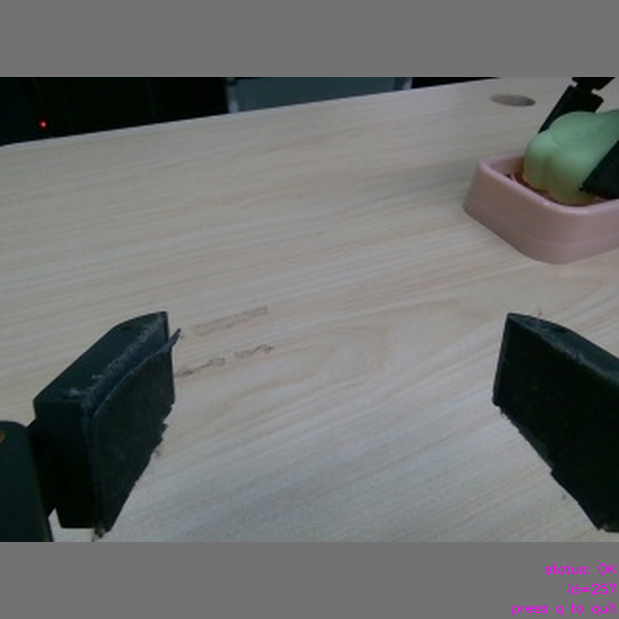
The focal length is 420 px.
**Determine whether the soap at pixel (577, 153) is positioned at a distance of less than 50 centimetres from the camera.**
Yep.

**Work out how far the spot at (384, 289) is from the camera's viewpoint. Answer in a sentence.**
The spot at (384, 289) lies at roughly 23.8 centimetres from the camera.

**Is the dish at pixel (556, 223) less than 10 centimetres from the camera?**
Nope.

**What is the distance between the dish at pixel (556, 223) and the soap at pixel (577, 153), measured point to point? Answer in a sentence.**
A string stretched from the dish at pixel (556, 223) to the soap at pixel (577, 153) would measure 4.9 centimetres.

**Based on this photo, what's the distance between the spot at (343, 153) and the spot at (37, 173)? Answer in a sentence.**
The spot at (343, 153) and the spot at (37, 173) are 25.9 centimetres apart.

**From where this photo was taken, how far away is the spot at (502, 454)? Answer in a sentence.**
The z-distance from the camera to the spot at (502, 454) is 16.5 centimetres.

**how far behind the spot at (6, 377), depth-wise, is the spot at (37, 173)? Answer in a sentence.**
The difference in camera distance, the spot at (37, 173) minus the spot at (6, 377), is 15.2 centimetres.

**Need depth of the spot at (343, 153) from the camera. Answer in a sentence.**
Seen from the camera, the spot at (343, 153) lies at a depth of 37.2 centimetres.

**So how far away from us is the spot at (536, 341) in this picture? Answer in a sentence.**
The camera sees the spot at (536, 341) at a depth of 8.6 centimetres.

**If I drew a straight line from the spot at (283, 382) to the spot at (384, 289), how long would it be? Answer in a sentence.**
Between the spot at (283, 382) and the spot at (384, 289), the distance is 8.5 centimetres.

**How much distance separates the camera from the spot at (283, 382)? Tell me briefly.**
The depth of the spot at (283, 382) is 19.0 centimetres.

